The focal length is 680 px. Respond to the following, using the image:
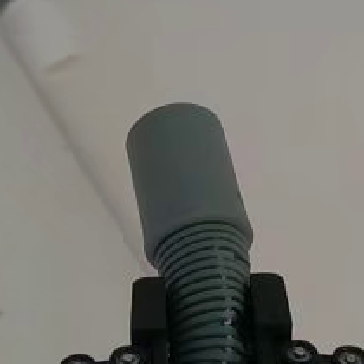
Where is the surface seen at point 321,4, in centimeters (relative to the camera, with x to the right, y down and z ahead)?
(8.8, -11.2, 44.0)

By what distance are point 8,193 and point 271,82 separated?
18.5 centimetres

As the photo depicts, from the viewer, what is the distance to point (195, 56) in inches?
18.75

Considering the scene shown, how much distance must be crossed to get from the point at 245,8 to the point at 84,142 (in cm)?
14.7

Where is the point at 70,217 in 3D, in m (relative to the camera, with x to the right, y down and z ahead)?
(-0.070, 0.023, 0.427)

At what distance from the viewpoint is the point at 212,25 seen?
0.468m

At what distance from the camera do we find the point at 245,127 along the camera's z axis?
46.6 cm

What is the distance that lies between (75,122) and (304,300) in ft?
0.682

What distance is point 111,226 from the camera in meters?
0.453

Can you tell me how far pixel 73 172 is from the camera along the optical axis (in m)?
0.463

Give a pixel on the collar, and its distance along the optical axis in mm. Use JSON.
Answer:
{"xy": [179, 168], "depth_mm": 176}

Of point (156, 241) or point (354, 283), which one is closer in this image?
point (156, 241)

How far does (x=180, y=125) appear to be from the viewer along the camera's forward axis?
0.182 m

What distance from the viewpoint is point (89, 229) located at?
1.422 ft

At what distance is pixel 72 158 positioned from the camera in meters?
0.473

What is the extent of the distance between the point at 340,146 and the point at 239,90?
0.255 feet
